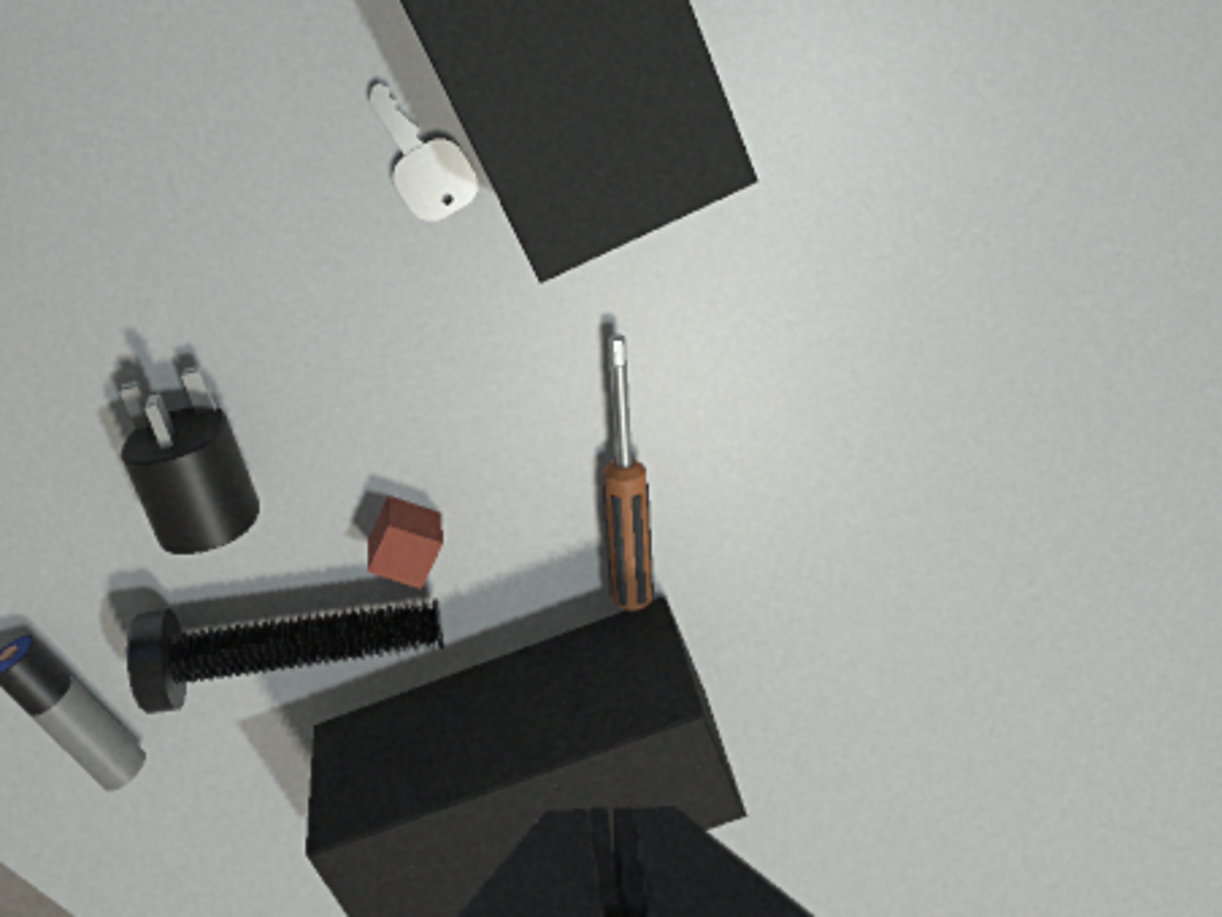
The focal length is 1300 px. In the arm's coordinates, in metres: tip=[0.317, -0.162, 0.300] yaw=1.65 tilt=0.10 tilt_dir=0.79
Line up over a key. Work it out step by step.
Key: at (425, 163)
Spot straight below the gripper: (457, 93)
Error right in the image ≈ -0.012 m
Error up in the image ≈ -0.021 m
Image right, in the arm's axes = (cos(yaw), sin(yaw)) = (cos(1.65), sin(1.65)) = (-0.079, 0.997)
Image up, in the arm's axes = (-sin(yaw), cos(yaw)) = (-0.997, -0.079)
Move = error right × image right + error up × image up = -0.012 × (-0.079, 0.997) + (-0.021) × (-0.997, -0.079) = (0.022, -0.010) m
Goal = tip + move = (0.317, -0.162) + (0.022, -0.010) = (0.339, -0.172) m
Length of the move = √(0.022² + (-0.010)²) = 0.024 m
Lined up before moving (within 0.02 m)? 0.024 ≥ 0.02, so no
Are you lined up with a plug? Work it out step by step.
Plug: at (187, 469)
Spot straight below the gripper: (457, 93)
Error right in the image ≈ -0.096 m
Error up in the image ≈ -0.111 m
Image right, in the arm's axes = (cos(yaw), sin(yaw)) = (cos(1.65), sin(1.65)) = (-0.079, 0.997)
Image up, in the arm's axes = (-sin(yaw), cos(yaw)) = (-0.997, -0.079)
Move = error right × image right + error up × image up = -0.096 × (-0.079, 0.997) + (-0.111) × (-0.997, -0.079) = (0.118, -0.087) m
Goal = tip + move = (0.317, -0.162) + (0.118, -0.087) = (0.435, -0.249) m
Length of the move = √(0.118² + (-0.087)²) = 0.147 m
Lined up (within 0.02 m)? 0.147 ≥ 0.02, so no
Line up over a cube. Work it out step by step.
Cube: at (404, 542)
Spot straight below the gripper: (457, 93)
Error right in the image ≈ -0.027 m
Error up in the image ≈ -0.155 m
Image right, in the arm's axes = (cos(yaw), sin(yaw)) = (cos(1.65), sin(1.65)) = (-0.079, 0.997)
Image up, in the arm's axes = (-sin(yaw), cos(yaw)) = (-0.997, -0.079)
Move = error right × image right + error up × image up = -0.027 × (-0.079, 0.997) + (-0.155) × (-0.997, -0.079) = (0.157, -0.015) m
Goal = tip + move = (0.317, -0.162) + (0.157, -0.015) = (0.474, -0.177) m
Length of the move = √(0.157² + (-0.015)²) = 0.158 m
Lined up before moving (within 0.02 m)? 0.158 ≥ 0.02, so no
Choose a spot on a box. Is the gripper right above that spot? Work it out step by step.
Box: at (574, 87)
Spot straight below the gripper: (457, 93)
Error right in the image ≈ 0.028 m
Error up in the image ≈ 0.018 m
Image right, in the arm's axes = (cos(yaw), sin(yaw)) = (cos(1.65), sin(1.65)) = (-0.079, 0.997)
Image up, in the arm's axes = (-sin(yaw), cos(yaw)) = (-0.997, -0.079)
Move = error right × image right + error up × image up = 0.028 × (-0.079, 0.997) + 0.018 × (-0.997, -0.079) = (-0.020, 0.026) m
Goal = tip + move = (0.317, -0.162) + (-0.020, 0.026) = (0.297, -0.136) m
Length of the move = √((-0.020)² + 0.026²) = 0.033 m
Lined up (within 0.02 m)? 0.033 ≥ 0.02, so no
